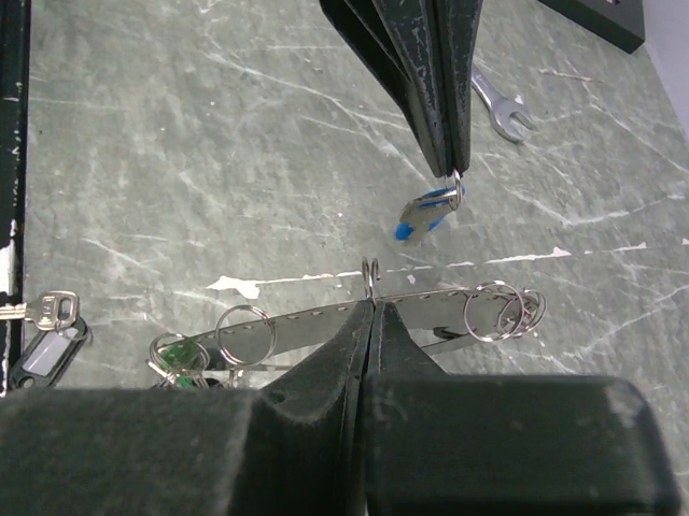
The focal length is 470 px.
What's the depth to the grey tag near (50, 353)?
About 11.2in.

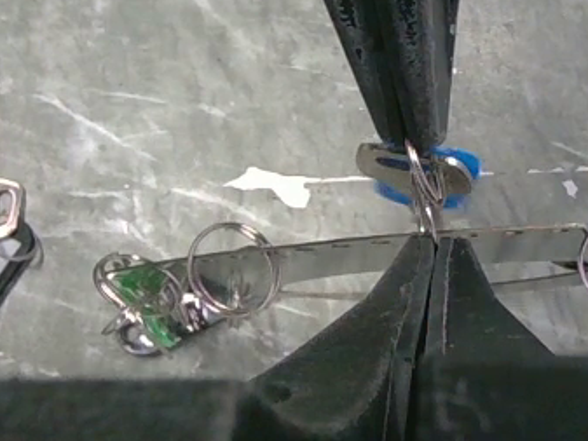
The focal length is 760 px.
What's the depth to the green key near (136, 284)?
About 12.2in.

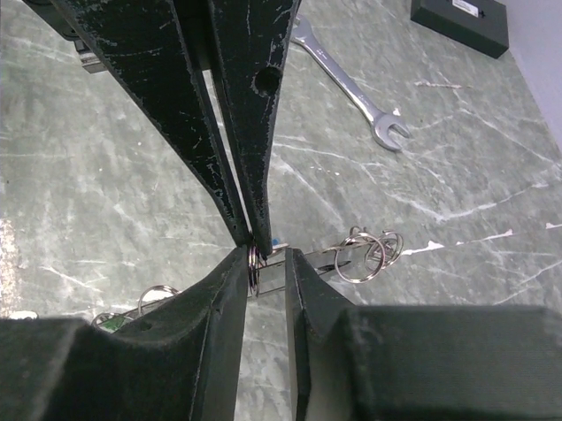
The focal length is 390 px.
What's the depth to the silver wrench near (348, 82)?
About 19.0in.

